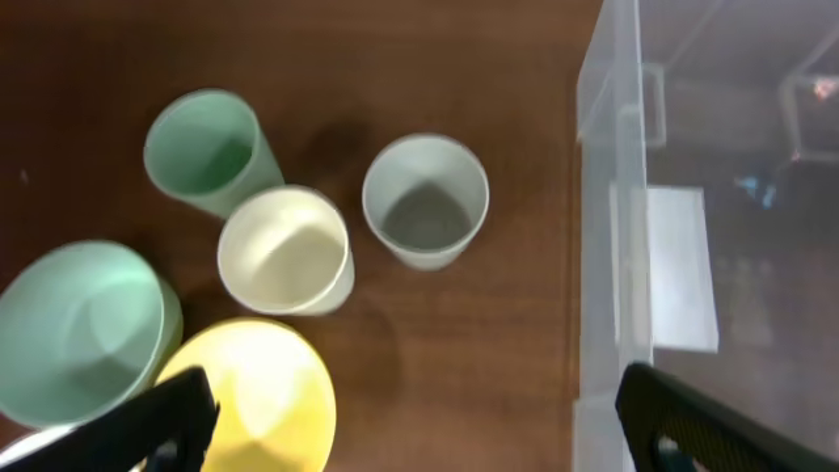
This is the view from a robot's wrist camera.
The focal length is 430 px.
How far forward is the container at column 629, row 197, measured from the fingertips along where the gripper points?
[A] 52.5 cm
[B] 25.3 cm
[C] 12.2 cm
C
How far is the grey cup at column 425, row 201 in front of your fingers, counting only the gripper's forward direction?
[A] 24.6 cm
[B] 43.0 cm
A
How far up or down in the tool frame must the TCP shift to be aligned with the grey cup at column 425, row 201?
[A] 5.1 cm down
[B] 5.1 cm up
A
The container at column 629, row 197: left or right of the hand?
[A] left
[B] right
B
